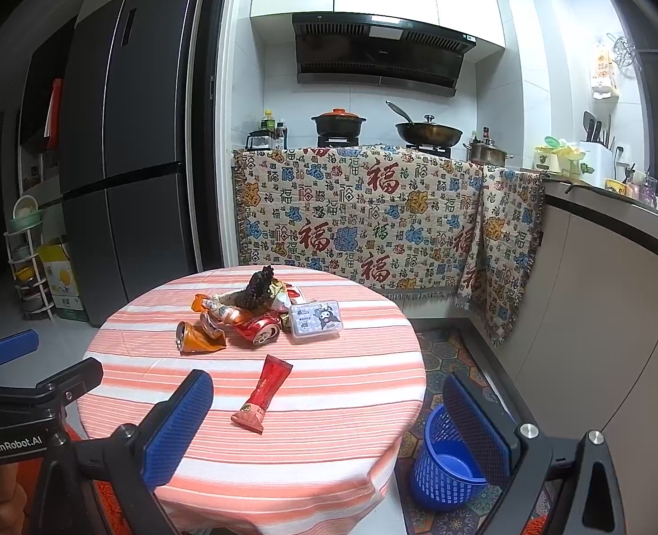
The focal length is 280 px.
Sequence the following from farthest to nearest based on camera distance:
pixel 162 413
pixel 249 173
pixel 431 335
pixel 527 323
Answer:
1. pixel 431 335
2. pixel 249 173
3. pixel 527 323
4. pixel 162 413

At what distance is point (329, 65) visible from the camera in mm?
1131

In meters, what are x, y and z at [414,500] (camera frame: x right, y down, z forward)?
(0.225, 0.598, 0.505)

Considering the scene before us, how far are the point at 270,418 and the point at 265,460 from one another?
0.064 metres

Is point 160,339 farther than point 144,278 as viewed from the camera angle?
No

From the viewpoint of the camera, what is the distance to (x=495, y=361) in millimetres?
879

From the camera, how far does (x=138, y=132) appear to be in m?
0.755

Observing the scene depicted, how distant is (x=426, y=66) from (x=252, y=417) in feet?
5.194

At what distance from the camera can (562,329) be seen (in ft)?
1.823

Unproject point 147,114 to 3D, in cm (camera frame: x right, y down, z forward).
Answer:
(-65.0, -56.4, 73.2)

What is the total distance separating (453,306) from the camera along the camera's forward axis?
1130mm

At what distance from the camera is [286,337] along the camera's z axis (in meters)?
0.464

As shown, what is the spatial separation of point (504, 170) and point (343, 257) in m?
0.707

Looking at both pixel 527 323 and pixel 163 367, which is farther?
pixel 527 323

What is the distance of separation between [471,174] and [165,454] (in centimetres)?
109.9

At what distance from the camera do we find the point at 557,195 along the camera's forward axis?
0.597m

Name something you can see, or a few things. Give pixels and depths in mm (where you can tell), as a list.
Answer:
- patterned cloth (355, 215): 959 mm
- small white rack (26, 256)
- tall dark fridge (123, 166): 801 mm
- black hood (377, 52): 1058 mm
- white tiled wall (489, 102): 1146 mm
- patterned mat (445, 355): 1049 mm

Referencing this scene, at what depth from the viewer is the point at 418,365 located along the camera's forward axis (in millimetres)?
416
